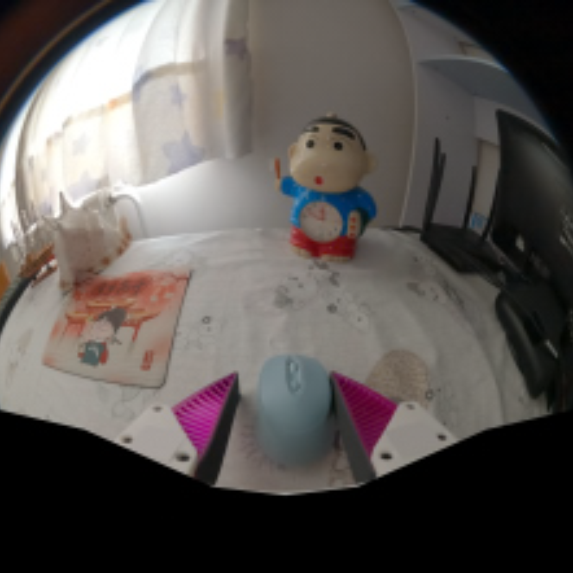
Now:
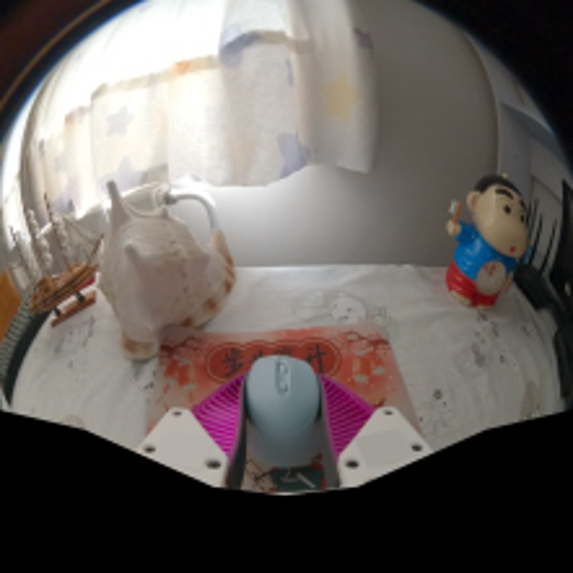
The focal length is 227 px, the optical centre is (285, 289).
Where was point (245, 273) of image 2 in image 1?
[134, 243]
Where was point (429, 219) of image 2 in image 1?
hidden
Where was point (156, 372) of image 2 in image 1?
[70, 296]
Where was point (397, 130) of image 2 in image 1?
[281, 116]
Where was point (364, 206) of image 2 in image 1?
[256, 188]
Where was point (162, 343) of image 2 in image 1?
[74, 281]
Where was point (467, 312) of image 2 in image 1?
[297, 261]
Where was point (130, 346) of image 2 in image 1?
[63, 284]
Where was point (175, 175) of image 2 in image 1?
[112, 181]
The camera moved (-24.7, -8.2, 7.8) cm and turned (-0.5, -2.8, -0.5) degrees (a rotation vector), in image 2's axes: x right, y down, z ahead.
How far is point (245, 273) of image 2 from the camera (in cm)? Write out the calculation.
In image 1: (134, 243)
Lens distortion: too large to triangulate
Estimated depth ≈ 34.8 cm
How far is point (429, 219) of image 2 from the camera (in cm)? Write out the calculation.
In image 1: hidden, so can't triangulate
Estimated depth ≈ 51.3 cm
